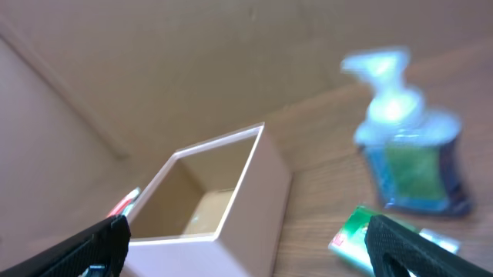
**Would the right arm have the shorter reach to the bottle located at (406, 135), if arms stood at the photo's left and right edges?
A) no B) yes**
B

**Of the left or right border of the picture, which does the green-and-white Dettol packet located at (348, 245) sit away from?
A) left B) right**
A

